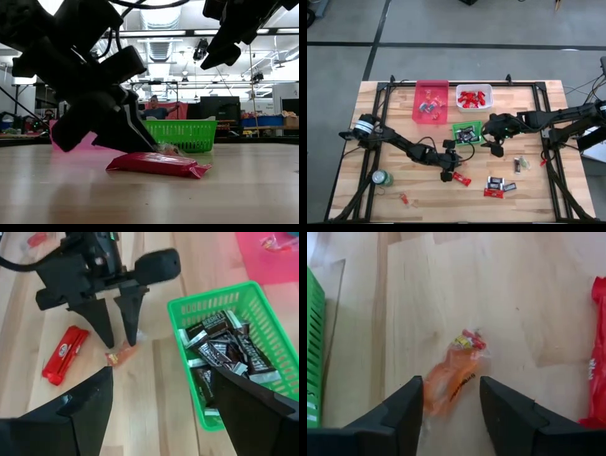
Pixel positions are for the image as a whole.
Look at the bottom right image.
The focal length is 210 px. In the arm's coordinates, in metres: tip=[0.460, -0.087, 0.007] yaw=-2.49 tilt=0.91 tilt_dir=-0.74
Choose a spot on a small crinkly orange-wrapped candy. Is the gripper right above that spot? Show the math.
Small crinkly orange-wrapped candy: at (452, 371)
Spot straight below the gripper: (453, 386)
Offset right in the image ≈ -0.001 m
Offset up in the image ≈ 0.009 m
Image right, in the arm's axes = (cos(yaw), sin(yaw)) = (cos(-2.49), sin(-2.49)) = (-0.795, -0.606)
Image up, in the arm's axes = (-sin(yaw), cos(yaw)) = (0.606, -0.795)
Move = offset right × image right + offset up × image up = -0.001 × (-0.795, -0.606) + 0.009 × (0.606, -0.795) = (0.006, -0.007) m
Target = tip + move = (0.460, -0.087) + (0.006, -0.007) = (0.466, -0.094) m
Distance to move = √(0.006² + (-0.007)²) = 0.009 m
Lined up (within 0.02 m)? 0.009 < 0.02, so yes
